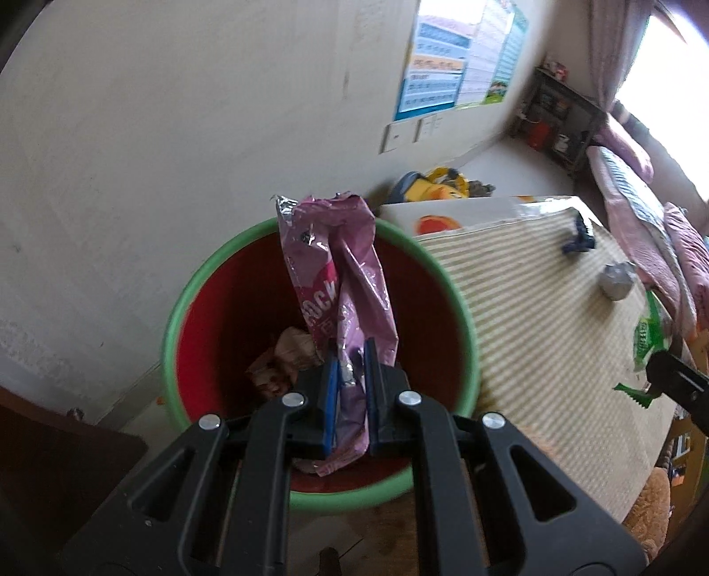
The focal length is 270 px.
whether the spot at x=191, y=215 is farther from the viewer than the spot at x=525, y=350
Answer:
yes
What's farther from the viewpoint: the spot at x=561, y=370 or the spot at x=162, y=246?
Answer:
the spot at x=162, y=246
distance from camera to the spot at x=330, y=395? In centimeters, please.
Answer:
8.4 cm
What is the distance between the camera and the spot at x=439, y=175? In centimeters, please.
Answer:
83.3 cm
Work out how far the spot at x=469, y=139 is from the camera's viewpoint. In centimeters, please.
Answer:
115.6 cm
